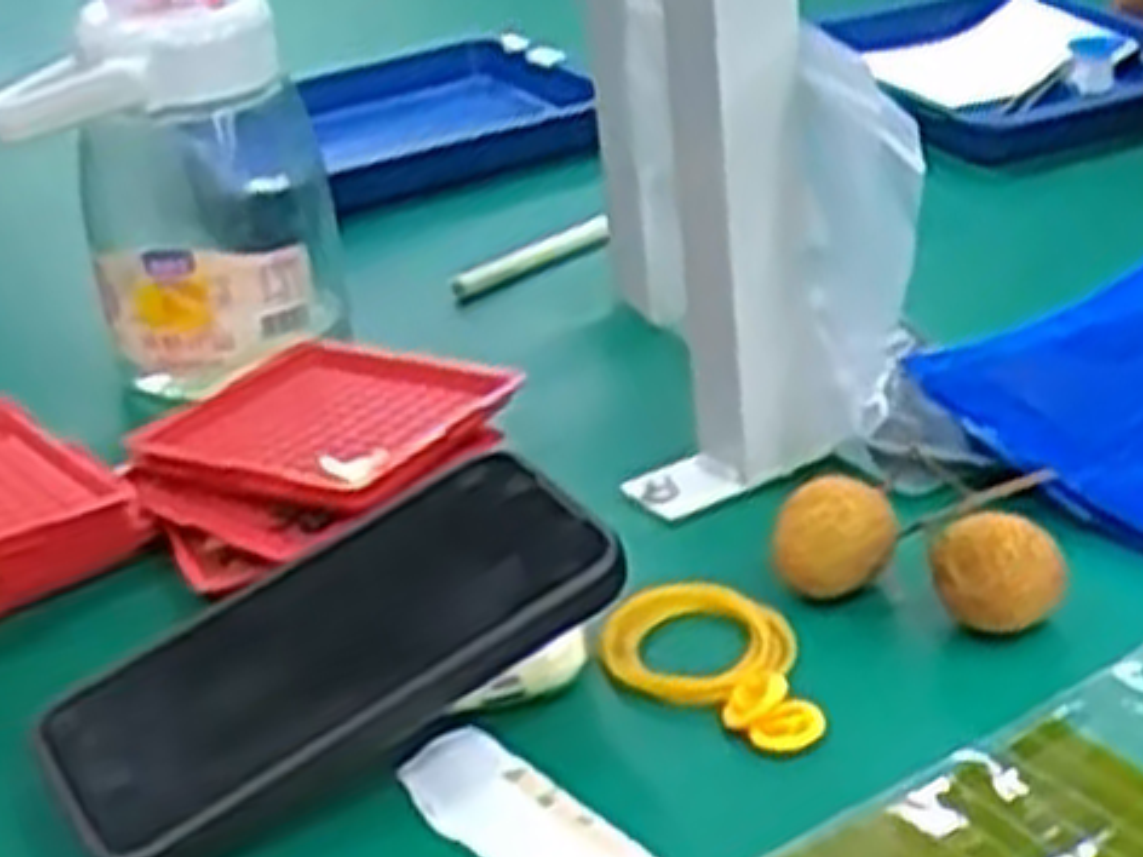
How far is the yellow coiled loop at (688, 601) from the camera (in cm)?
54.1
